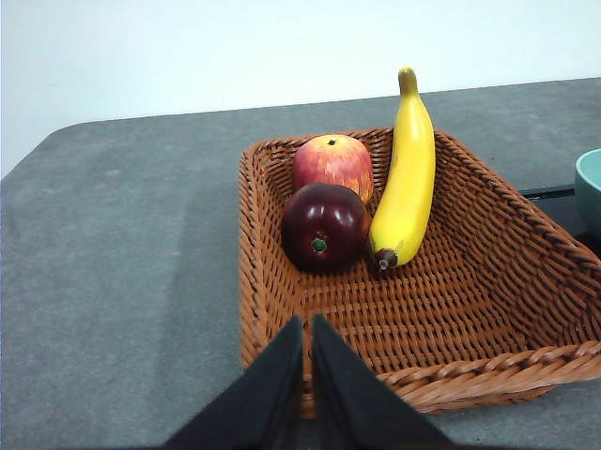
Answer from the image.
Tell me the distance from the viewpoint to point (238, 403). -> Around 7.8 centimeters.
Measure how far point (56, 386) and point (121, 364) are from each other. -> Around 3.7 centimeters.
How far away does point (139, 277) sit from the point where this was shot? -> Around 33.8 centimeters.
